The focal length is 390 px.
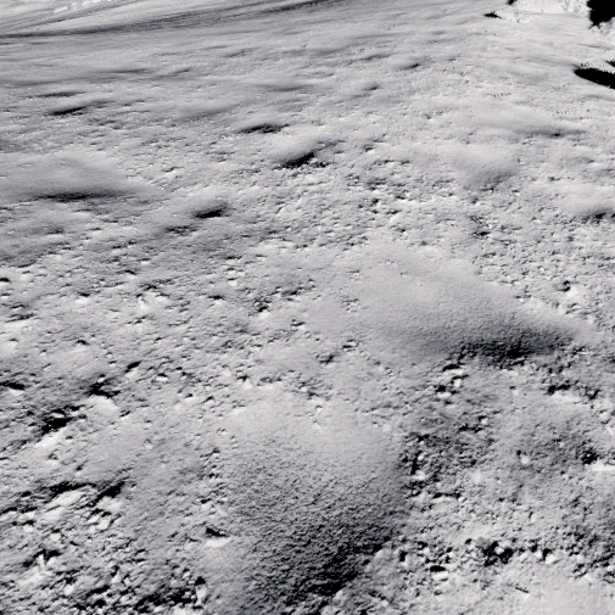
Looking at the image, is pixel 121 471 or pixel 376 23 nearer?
pixel 121 471

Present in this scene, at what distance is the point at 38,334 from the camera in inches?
98.3

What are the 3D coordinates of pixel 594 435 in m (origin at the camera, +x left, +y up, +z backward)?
(-1.55, -0.69, -2.05)

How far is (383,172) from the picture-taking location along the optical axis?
13.9ft

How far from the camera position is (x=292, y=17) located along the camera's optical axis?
41.1 feet

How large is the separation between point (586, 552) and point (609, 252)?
2701 millimetres

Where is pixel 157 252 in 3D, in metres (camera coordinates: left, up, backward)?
(1.21, 0.45, -3.22)

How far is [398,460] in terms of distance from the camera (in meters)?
1.93

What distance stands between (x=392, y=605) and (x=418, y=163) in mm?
4122

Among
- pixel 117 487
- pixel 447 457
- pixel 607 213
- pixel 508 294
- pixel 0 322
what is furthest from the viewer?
pixel 607 213

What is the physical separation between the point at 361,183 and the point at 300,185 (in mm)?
650

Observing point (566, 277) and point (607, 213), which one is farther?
point (607, 213)

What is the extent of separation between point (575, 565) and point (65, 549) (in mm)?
2074

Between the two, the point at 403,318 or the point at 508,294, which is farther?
the point at 508,294

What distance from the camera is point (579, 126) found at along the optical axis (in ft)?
17.2

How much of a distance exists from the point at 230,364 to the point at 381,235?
1889 mm

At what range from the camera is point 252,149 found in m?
4.74

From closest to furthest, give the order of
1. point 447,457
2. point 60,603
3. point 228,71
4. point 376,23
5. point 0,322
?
1. point 60,603
2. point 447,457
3. point 0,322
4. point 228,71
5. point 376,23

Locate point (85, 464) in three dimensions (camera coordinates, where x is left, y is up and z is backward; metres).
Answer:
(1.03, -0.73, -1.90)

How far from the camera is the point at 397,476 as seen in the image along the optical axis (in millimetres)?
1876

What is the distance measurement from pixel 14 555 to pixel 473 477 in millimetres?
1965

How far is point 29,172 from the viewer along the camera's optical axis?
4.42 meters

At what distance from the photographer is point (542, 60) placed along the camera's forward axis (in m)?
7.49
